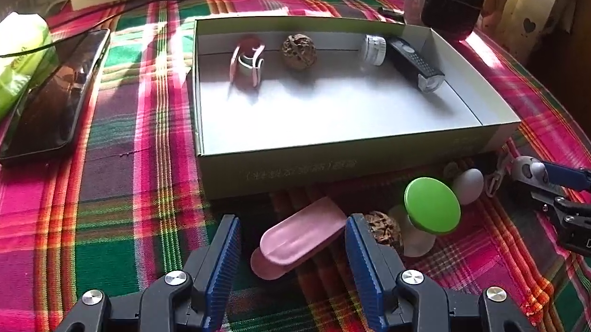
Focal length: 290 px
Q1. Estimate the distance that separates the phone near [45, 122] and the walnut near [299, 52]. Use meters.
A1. 0.201

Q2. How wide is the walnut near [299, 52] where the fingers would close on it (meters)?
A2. 0.026

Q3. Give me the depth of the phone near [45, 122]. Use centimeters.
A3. 15.3

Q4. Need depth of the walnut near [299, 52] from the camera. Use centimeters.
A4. 21.4

